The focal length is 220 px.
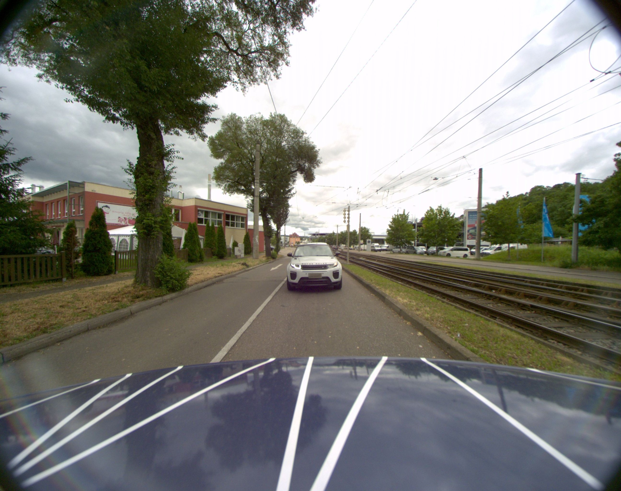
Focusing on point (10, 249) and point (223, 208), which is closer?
point (10, 249)

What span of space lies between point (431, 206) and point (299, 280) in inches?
1478

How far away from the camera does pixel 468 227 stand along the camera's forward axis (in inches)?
2165

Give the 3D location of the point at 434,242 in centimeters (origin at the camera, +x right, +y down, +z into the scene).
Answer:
(1997, -79, 3551)

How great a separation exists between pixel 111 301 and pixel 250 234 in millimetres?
29180

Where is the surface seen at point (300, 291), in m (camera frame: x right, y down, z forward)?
(-0.42, 1.59, 7.92)

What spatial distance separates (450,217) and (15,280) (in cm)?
4345

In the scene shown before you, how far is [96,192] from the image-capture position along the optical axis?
2025 centimetres

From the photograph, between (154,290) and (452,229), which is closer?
(154,290)

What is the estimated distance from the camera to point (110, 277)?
9795 mm

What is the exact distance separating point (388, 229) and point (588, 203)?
33874 mm

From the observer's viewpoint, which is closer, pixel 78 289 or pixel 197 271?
pixel 78 289

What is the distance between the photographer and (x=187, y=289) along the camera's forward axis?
23.8ft

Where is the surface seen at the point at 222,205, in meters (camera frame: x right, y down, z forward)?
(-12.02, -5.72, 29.43)

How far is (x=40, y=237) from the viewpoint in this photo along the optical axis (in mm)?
8237

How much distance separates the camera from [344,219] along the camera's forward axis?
17.0 m

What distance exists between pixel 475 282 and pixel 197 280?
43.3 feet

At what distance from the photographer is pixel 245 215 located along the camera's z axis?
33.2 meters

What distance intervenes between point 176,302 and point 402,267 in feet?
51.3

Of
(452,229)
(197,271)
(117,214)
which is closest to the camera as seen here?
(197,271)

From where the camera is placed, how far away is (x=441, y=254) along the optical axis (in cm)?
3852

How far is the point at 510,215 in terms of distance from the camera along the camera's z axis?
23.6 m

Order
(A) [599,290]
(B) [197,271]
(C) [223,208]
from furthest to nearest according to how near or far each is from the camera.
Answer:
(C) [223,208] > (B) [197,271] > (A) [599,290]
